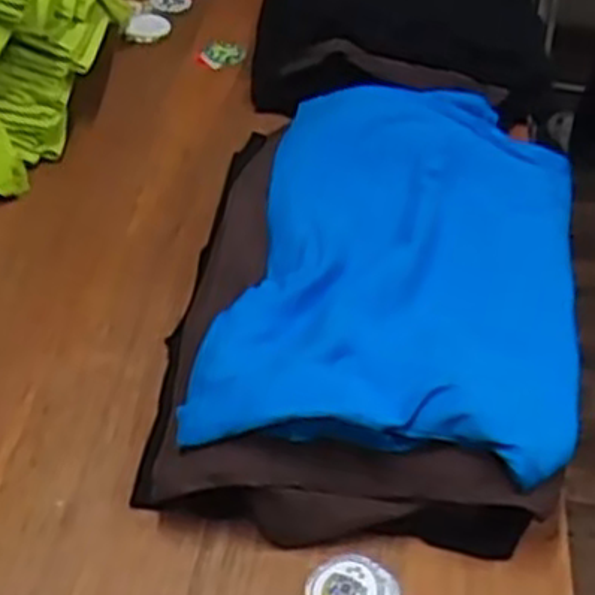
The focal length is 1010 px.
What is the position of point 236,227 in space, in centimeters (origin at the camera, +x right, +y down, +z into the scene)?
(-6.0, -7.0, 103.0)

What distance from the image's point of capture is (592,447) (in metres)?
1.867

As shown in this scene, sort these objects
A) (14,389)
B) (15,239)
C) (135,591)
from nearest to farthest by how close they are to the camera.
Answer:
(135,591), (14,389), (15,239)

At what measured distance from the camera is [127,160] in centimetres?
120.7

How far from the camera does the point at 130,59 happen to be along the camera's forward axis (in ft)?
4.369

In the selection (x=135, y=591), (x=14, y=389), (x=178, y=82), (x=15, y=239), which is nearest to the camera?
(x=135, y=591)

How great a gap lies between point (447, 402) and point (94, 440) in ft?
1.033

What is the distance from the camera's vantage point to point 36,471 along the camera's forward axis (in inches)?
34.60

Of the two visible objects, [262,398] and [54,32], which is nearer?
[262,398]

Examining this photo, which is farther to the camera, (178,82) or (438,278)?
(178,82)

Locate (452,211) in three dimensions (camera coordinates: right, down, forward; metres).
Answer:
(0.166, -0.092, 1.070)

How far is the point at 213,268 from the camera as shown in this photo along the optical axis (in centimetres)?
102.3

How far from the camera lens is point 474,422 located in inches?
30.55

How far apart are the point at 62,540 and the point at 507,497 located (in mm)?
355

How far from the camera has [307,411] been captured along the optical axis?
0.774 metres

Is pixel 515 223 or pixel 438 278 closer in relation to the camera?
pixel 438 278

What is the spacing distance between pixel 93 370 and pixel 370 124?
16.08 inches

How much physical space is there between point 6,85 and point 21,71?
1.02 inches

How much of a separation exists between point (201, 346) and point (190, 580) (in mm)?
193

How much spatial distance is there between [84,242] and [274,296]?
25.8 centimetres

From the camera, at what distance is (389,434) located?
79.1 cm

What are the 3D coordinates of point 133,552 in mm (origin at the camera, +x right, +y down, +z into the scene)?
(-128, 202, 815)

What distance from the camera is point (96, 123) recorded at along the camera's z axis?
49.15 inches
